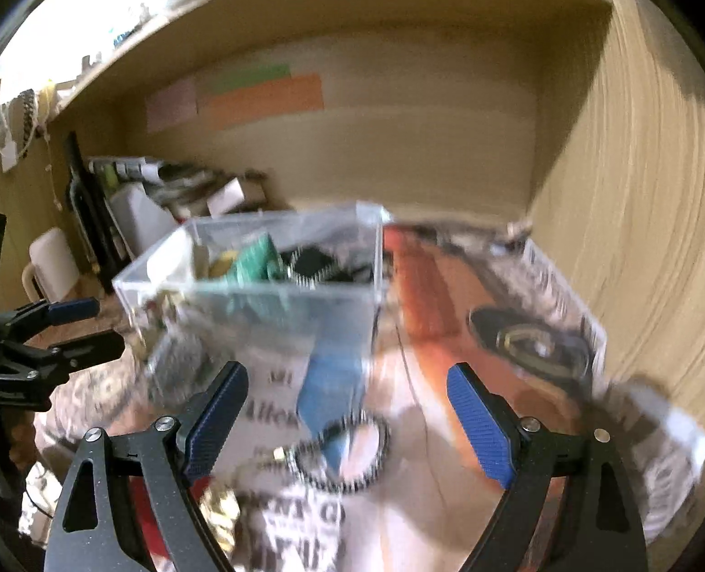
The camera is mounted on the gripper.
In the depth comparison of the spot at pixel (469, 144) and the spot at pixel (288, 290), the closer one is the spot at pixel (288, 290).
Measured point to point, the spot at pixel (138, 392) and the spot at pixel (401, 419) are 0.23 m apart.
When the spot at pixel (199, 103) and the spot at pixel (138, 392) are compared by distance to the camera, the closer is the spot at pixel (138, 392).
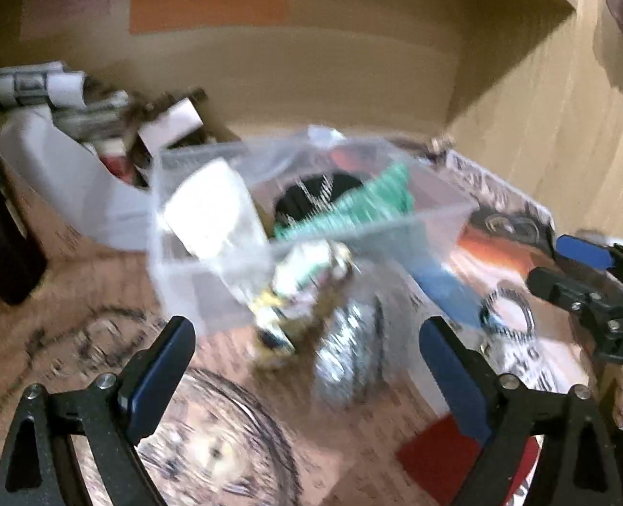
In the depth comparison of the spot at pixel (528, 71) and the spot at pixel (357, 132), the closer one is the spot at pixel (528, 71).
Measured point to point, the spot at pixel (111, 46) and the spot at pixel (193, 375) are 0.39 m apart.
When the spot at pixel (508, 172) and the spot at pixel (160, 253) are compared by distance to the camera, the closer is the spot at pixel (160, 253).
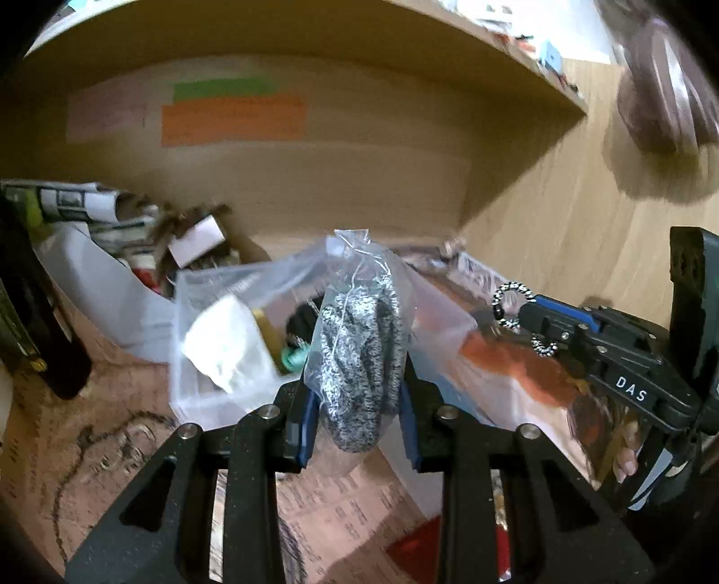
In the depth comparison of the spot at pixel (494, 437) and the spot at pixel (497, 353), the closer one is the spot at pixel (494, 437).
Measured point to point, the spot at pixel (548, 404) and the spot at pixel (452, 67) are 0.42 m apart.
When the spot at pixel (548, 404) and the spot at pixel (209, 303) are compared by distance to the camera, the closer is the spot at pixel (548, 404).
